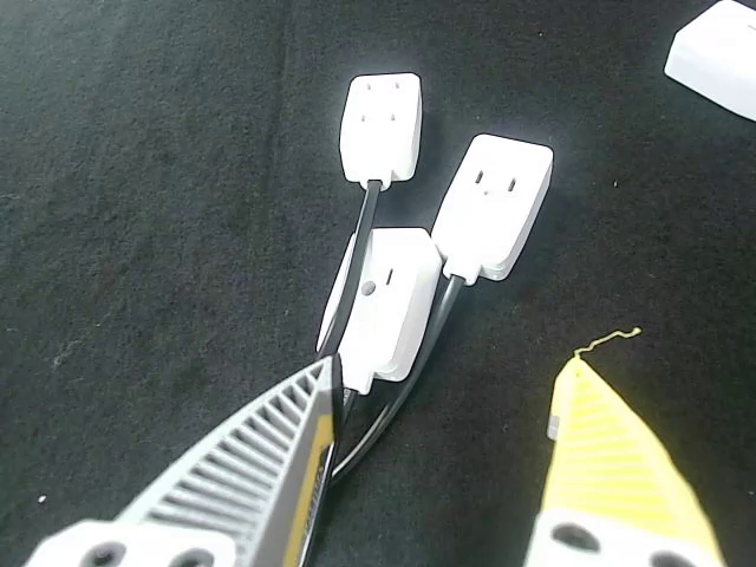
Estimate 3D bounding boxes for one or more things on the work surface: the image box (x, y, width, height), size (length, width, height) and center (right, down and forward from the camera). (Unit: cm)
1. white power outlet: [432, 135, 121, 150], [5.3, 3.0, 1.9], [3.9, -2.3, 19.0] cm

